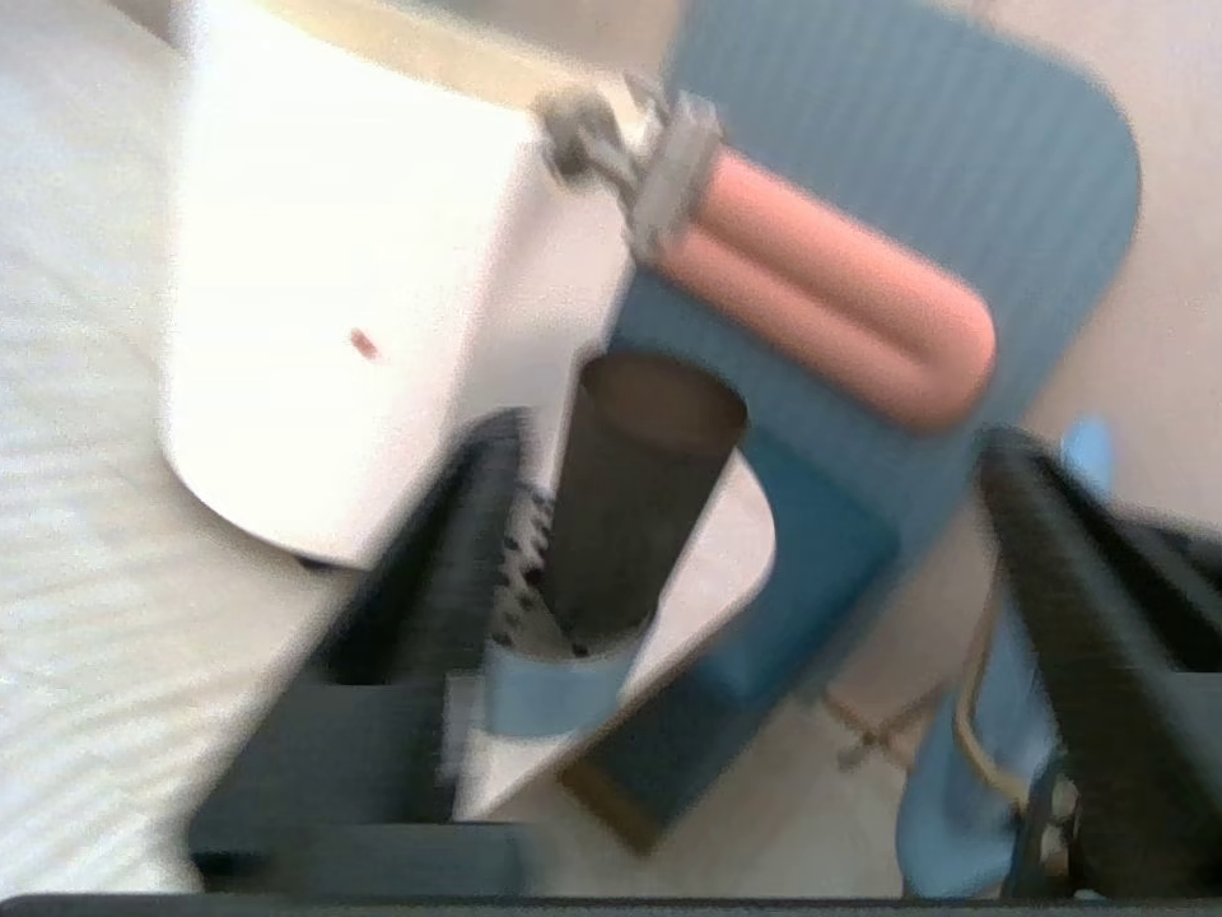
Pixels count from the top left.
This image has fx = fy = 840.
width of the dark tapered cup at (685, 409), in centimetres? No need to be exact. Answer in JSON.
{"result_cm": 6}

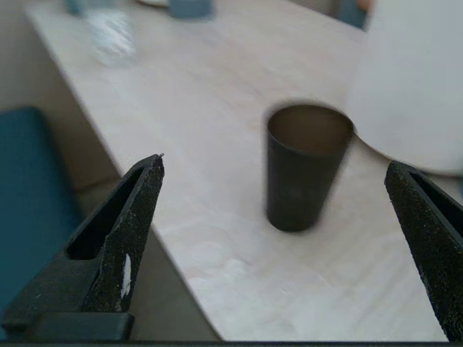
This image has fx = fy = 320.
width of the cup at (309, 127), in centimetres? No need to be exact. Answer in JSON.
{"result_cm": 6}

